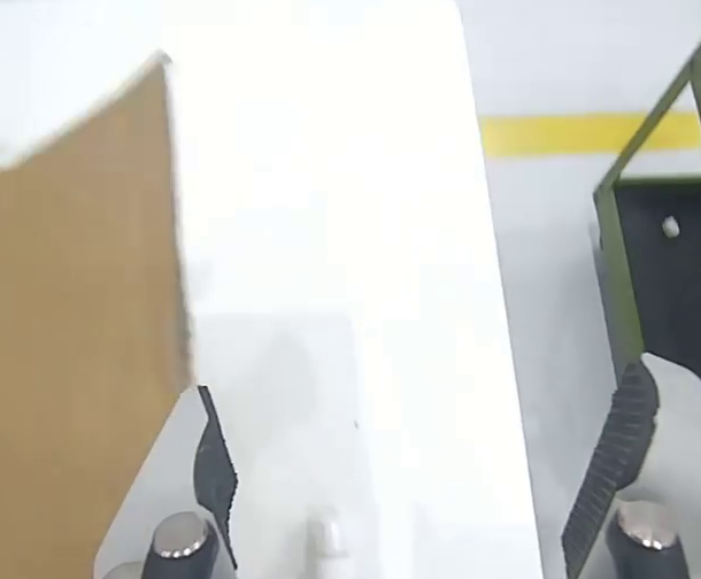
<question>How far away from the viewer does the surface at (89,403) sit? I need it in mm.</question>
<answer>around 204 mm</answer>
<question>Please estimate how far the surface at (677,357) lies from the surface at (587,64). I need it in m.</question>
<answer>around 0.750 m</answer>
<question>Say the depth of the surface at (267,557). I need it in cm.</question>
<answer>around 34.9 cm</answer>
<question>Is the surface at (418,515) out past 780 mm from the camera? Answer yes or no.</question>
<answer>no</answer>
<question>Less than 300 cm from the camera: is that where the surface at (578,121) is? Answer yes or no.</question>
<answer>yes</answer>
